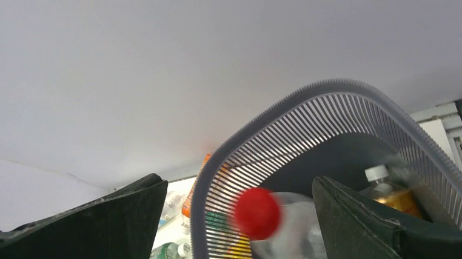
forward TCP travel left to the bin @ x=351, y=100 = 0.128 m.
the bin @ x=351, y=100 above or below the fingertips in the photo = Above.
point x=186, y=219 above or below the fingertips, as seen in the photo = Below.
